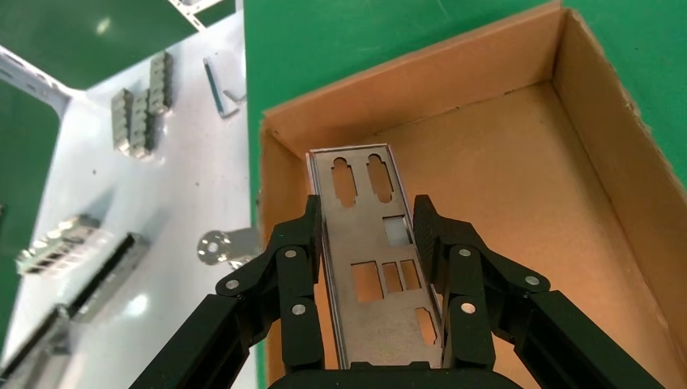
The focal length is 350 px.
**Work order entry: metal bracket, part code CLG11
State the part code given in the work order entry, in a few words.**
CLG11

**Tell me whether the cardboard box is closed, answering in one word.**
No

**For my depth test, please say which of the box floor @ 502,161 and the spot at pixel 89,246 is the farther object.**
The spot at pixel 89,246 is more distant.

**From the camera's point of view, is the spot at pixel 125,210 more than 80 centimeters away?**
No.

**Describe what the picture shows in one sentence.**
A black two-fingered gripper holds a flat metal piece with cutouts over an open cardboard box, beside a white surface with other metal parts on it.

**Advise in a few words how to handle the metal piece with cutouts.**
Grip its long sides, avoiding sharp edges.

